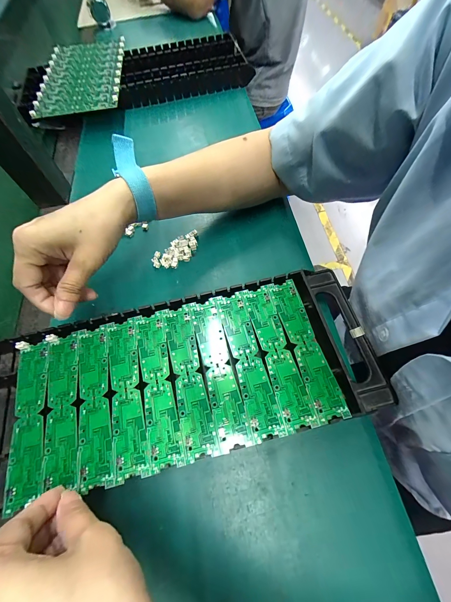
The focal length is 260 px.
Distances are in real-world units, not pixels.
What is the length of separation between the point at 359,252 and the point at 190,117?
3.340 feet

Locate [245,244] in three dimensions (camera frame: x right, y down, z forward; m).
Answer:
(0.025, -0.070, 0.316)

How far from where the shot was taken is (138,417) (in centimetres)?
20.1

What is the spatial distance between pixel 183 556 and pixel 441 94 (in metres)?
0.358

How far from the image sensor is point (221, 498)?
0.672 feet

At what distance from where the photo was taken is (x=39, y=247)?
0.625ft

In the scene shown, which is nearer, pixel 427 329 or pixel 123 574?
pixel 123 574

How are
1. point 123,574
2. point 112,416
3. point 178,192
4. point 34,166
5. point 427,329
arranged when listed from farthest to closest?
point 34,166 > point 178,192 > point 112,416 > point 427,329 > point 123,574

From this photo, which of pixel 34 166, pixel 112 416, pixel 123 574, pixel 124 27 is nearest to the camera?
pixel 123 574

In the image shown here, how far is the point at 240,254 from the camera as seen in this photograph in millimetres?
316

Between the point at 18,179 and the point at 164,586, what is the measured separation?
0.434 m

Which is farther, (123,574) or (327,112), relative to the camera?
(327,112)

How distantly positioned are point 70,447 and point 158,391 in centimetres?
7.4

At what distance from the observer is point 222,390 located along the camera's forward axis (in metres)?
0.206

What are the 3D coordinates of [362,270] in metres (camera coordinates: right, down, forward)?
(0.123, -0.027, 0.230)

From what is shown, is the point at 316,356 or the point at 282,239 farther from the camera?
the point at 282,239

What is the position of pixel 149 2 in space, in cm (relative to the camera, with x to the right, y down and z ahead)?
(-19.5, -76.2, 65.2)

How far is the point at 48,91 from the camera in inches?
16.71

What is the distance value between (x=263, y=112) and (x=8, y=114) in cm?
94.1

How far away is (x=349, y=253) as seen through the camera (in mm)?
1205

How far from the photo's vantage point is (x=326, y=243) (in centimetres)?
112.6

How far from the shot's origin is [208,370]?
0.703ft

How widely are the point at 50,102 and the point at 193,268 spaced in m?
0.389
